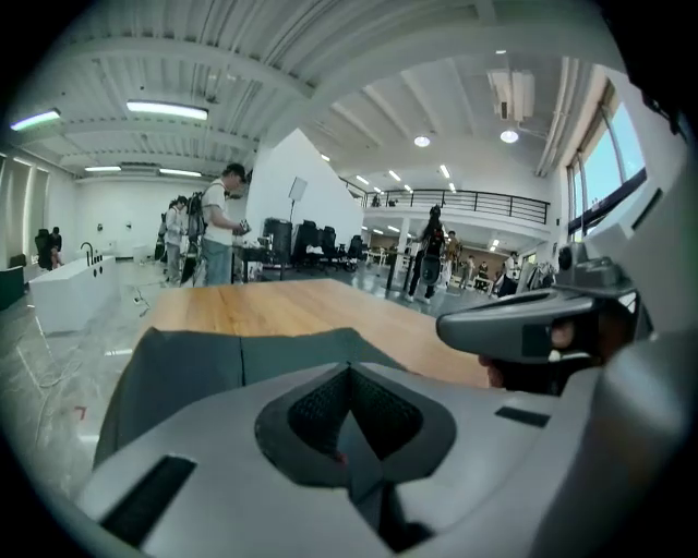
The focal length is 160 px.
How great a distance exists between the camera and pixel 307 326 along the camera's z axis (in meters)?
0.494

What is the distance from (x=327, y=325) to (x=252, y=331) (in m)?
0.231

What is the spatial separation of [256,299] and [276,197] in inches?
136.73

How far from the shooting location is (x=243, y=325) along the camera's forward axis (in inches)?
16.80

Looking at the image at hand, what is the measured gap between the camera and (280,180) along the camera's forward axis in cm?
320.8

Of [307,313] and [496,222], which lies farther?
[496,222]

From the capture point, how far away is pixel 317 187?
4.103 metres

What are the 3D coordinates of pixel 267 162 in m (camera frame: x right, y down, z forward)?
(-1.578, -2.305, 2.611)

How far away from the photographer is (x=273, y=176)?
303.4 cm

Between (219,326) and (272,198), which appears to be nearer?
(219,326)

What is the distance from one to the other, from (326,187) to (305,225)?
1.628 m

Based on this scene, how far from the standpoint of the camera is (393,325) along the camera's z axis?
0.606 m

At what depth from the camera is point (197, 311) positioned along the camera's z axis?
1.410ft

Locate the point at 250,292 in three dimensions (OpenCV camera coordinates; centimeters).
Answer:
(-44.3, 5.5, 67.6)

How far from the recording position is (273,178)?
3.043m

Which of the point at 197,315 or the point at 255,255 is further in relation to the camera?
the point at 255,255

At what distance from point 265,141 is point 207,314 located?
11.624ft
